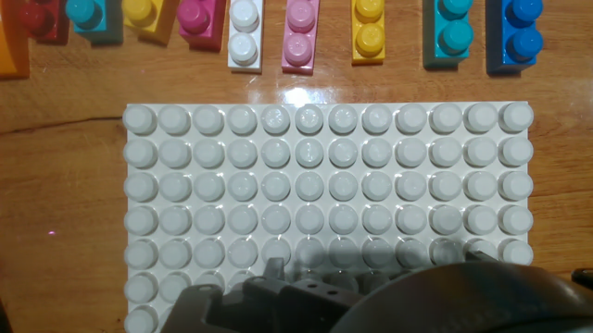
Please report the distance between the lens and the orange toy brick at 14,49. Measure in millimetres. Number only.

407

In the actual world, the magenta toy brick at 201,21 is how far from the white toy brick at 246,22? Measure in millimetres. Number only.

41

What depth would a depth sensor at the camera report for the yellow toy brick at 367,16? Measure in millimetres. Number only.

389

